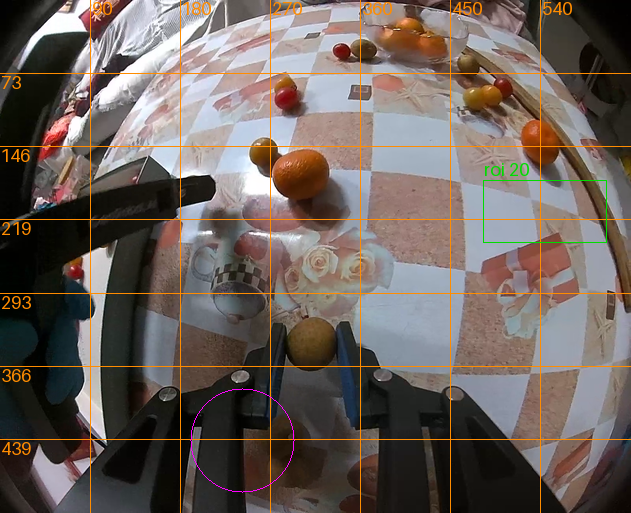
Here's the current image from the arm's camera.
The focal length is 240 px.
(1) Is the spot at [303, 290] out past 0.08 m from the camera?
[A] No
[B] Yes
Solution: [B]
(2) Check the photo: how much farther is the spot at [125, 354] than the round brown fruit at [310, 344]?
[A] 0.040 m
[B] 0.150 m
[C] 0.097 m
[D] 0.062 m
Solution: [D]
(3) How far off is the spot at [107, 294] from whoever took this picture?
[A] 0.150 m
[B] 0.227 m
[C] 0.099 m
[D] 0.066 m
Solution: [A]
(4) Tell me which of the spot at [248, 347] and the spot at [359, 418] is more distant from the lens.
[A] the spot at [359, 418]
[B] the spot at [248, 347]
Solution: [B]
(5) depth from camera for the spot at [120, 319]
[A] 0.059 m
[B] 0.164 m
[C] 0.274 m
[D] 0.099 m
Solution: [B]
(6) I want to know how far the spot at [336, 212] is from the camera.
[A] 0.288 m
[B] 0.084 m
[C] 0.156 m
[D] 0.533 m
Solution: [C]
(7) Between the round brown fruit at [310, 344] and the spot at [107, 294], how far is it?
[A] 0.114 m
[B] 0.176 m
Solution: [B]
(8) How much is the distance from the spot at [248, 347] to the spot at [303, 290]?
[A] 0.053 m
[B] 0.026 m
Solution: [A]
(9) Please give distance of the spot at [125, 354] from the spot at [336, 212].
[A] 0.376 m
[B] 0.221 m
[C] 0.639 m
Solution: [B]
